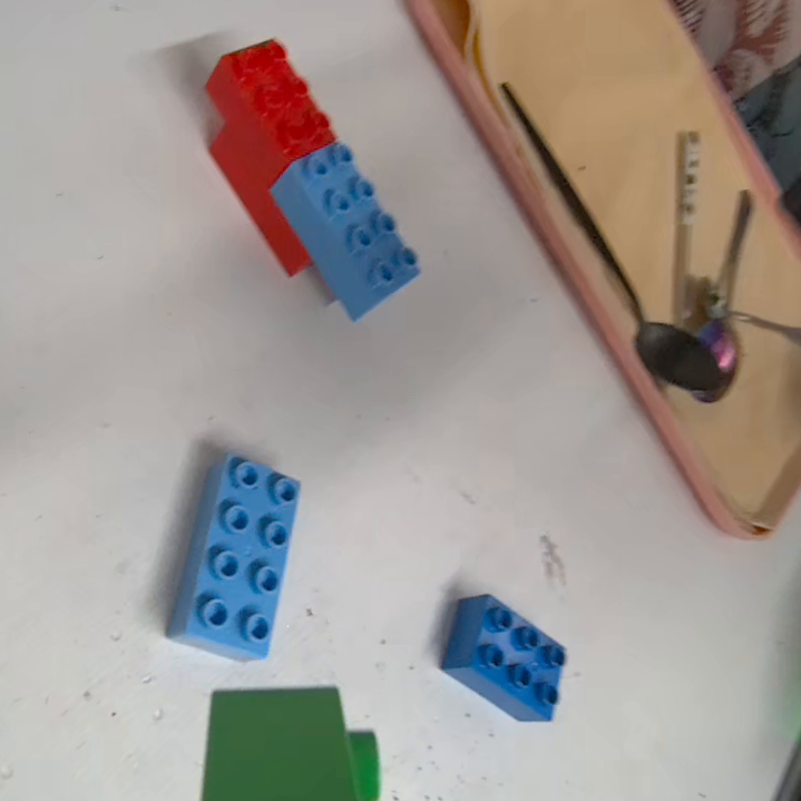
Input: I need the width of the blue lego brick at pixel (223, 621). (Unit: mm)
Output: 34 mm
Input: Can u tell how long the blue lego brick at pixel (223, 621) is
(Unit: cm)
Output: 6.4 cm
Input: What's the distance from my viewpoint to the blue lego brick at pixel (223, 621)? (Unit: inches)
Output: 10.0 in
